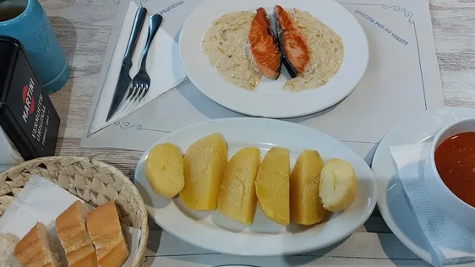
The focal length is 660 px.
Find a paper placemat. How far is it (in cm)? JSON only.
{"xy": [345, 121], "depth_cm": 81.6}
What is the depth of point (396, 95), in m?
0.84
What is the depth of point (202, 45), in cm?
85.8
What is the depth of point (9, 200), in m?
0.70
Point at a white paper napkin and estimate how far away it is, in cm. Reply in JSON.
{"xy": [21, 223], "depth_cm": 69.5}
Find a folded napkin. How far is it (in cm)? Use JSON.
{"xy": [460, 236], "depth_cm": 67.4}
